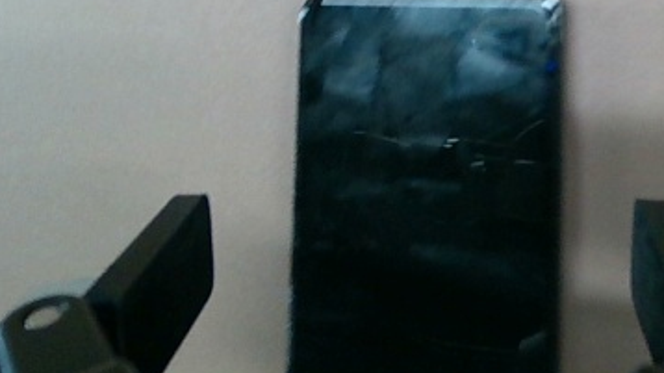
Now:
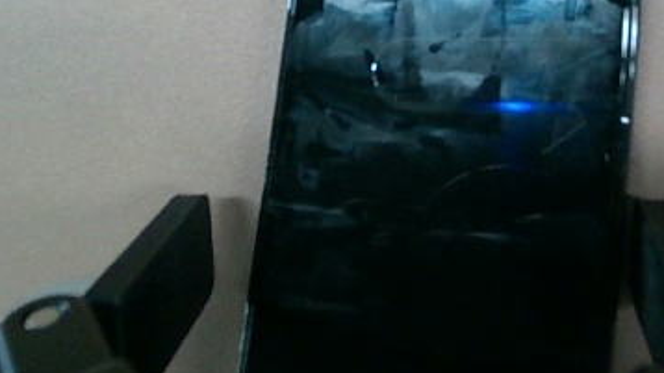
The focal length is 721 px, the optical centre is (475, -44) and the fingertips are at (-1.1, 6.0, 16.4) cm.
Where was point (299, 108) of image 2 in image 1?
[311, 170]
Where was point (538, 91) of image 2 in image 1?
[489, 146]
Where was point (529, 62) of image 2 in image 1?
[479, 124]
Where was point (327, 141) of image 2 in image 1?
[334, 194]
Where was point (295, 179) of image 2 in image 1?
[314, 218]
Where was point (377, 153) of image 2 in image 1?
[371, 202]
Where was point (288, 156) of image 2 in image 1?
[306, 206]
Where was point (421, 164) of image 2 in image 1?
[404, 209]
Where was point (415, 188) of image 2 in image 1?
[400, 228]
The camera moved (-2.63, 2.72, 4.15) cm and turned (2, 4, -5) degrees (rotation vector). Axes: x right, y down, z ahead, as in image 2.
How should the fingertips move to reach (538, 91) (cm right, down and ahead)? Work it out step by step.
Match in image 1: (489, 146)
Lens distortion: small
Corrected for the turn = (489, 146) rotated by (-2, -4, 5) degrees = (421, 172)
Shift in x = 421 - 538 = -117 px
Pixels from centre = 421 - 475 = -54 px
Depth = (focal length × move right - pixels from centre × move ahead) / shift = (721 × (-2.63) - (-54) × 4.15) / (-117) = (-1896.23 - (-224.1)) / (-117) = -1672.13 / (-117) = 14.3 cm
Right of the camera = (x - centre x) × depth / focal length = (538 - 475) × 14.3 / 721 = 1.2 cm
Down from the camera = (y - centre y) × depth / focal length = (91 - (-44)) × 14.3 / 721 = 2.7 cm
Offset = (right, down, depth) - fingertips = (1.2, 2.7, 14.3) - (-1.1, 6.0, 16.4) = (2.3, -3.3, -2.1) cm
Between the fingers? no
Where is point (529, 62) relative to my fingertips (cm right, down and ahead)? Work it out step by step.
Match in image 1: (479, 124)
Lens distortion: small
Corrected for the turn = (479, 124) rotated by (-2, -4, 5) degrees = (413, 149)
Shift in x = 413 - 529 = -116 px
Pixels from centre = 413 - 475 = -62 px
Depth = (focal length × move right - pixels from centre × move ahead) / shift = (721 × (-2.63) - (-62) × 4.15) / (-116) = (-1896.23 - (-257.3)) / (-116) = -1638.93 / (-116) = 14.1 cm
Right of the camera = (x - centre x) × depth / focal length = (529 - 475) × 14.1 / 721 = 1.1 cm
Down from the camera = (y - centre y) × depth / focal length = (62 - (-44)) × 14.1 / 721 = 2.1 cm
Offset = (right, down, depth) - fingertips = (1.1, 2.1, 14.1) - (-1.1, 6.0, 16.4) = (2.2, -3.9, -2.3) cm
Between the fingers? no
